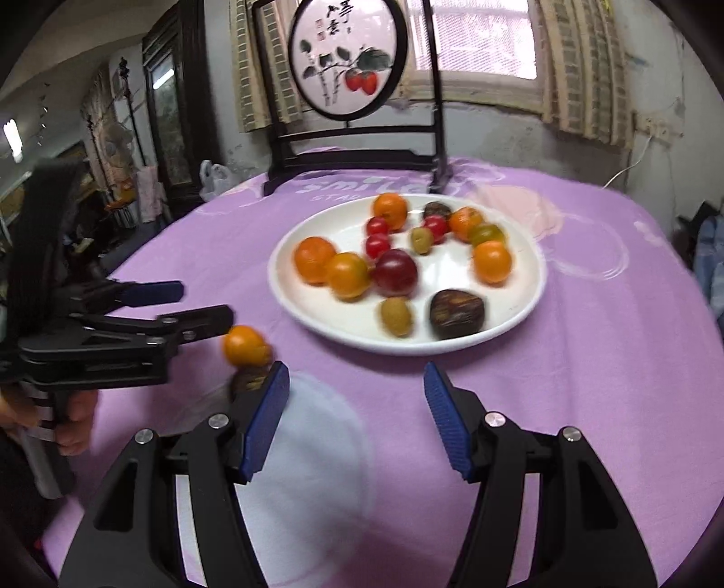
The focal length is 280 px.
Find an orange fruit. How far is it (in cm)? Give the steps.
Location: (312, 253)
Edge pixels: (304, 281), (321, 237)
Apparent size = sqrt((321 - 304)^2 + (281 - 237)^2) = 47 px
True size: about 4.2 cm
Distance = focal length * true size / apparent size = 280 * 4.2 / 47 = 25.0 cm
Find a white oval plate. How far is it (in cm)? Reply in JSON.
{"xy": [350, 323], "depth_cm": 21.3}
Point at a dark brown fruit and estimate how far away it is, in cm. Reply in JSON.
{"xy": [456, 311], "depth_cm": 17.3}
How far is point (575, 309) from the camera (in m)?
0.188
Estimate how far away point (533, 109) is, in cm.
64.7
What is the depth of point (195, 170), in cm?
123.9
